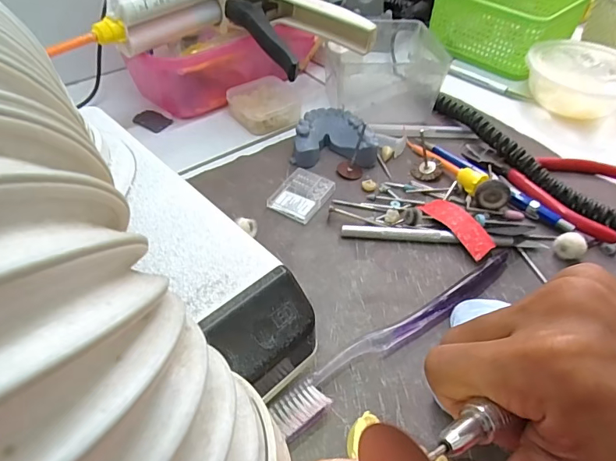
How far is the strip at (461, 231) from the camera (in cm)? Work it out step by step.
Edges: (431, 200), (488, 253)
True size across the line of sight ≈ 5.4 cm
Size in the image = √((488 - 431)² + (253 - 200)²) = 78 px
Focal length ≈ 440 px
Distance from the camera = focal length × true size / size in the image = 440 × 5.4 / 78 = 30.5 cm
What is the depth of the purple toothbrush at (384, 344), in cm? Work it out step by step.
Edges: (276, 424), (505, 251)
True size across the line of sight ≈ 16.3 cm
Size in the image = √((505 - 276)² + (424 - 251)²) = 287 px
Distance from the camera = focal length × true size / size in the image = 440 × 16.3 / 287 = 25.0 cm
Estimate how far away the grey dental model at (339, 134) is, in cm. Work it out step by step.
Edges: (294, 142), (376, 142)
True size across the line of sight ≈ 6.8 cm
Size in the image = 376 - 294 = 82 px
Distance from the camera = focal length × true size / size in the image = 440 × 6.8 / 82 = 36.5 cm
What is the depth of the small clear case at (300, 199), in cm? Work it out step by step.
Edges: (266, 206), (335, 182)
True size across the line of sight ≈ 5.3 cm
Size in the image = √((335 - 266)² + (206 - 182)²) = 73 px
Distance from the camera = focal length × true size / size in the image = 440 × 5.3 / 73 = 31.9 cm
